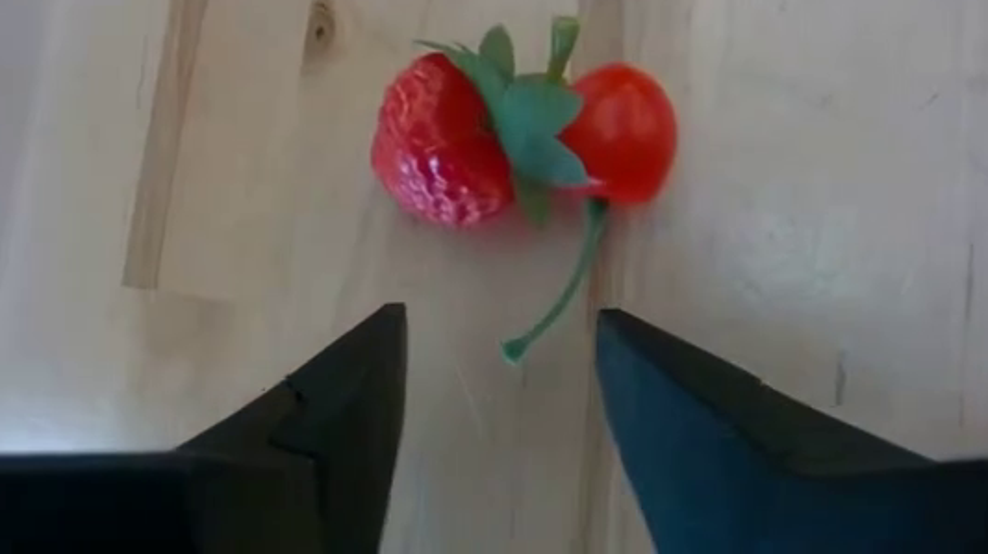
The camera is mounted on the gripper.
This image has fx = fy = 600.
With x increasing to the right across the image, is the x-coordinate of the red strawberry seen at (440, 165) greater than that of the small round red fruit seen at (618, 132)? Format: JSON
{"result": "no"}

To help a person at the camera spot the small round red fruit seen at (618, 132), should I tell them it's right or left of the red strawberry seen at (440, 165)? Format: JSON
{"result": "right"}

